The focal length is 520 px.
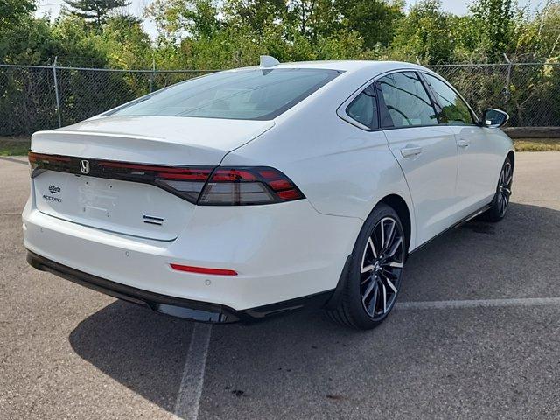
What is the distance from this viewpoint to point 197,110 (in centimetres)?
304

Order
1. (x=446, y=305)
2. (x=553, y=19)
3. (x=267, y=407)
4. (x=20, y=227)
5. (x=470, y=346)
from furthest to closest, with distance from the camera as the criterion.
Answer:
(x=553, y=19)
(x=20, y=227)
(x=446, y=305)
(x=470, y=346)
(x=267, y=407)

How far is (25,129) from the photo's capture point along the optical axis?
12.1 m

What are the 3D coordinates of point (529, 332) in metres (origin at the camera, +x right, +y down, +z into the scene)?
(1.51, 0.74, 3.12)

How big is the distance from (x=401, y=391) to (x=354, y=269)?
2.22ft

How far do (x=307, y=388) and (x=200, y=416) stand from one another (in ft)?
1.80

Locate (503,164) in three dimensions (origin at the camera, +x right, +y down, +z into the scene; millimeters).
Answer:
(2313, -466, 5348)

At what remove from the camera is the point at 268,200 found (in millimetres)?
2330

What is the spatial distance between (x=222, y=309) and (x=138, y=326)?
113cm

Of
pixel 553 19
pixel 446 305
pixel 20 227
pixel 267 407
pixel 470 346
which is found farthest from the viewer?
pixel 553 19

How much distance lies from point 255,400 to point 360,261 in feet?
3.06

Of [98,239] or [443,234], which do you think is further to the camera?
[443,234]

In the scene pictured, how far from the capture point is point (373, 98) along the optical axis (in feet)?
10.9

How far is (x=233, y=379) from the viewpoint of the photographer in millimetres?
2684

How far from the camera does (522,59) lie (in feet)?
42.3

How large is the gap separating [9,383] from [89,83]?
10557 millimetres

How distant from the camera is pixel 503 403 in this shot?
2438 mm

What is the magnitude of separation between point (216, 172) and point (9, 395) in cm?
150

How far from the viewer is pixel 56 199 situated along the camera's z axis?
2.88m

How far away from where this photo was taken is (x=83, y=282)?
8.86 ft

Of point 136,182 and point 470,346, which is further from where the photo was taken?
point 470,346

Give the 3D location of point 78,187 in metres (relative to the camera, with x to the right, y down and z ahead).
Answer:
(-1.07, -0.12, 2.75)
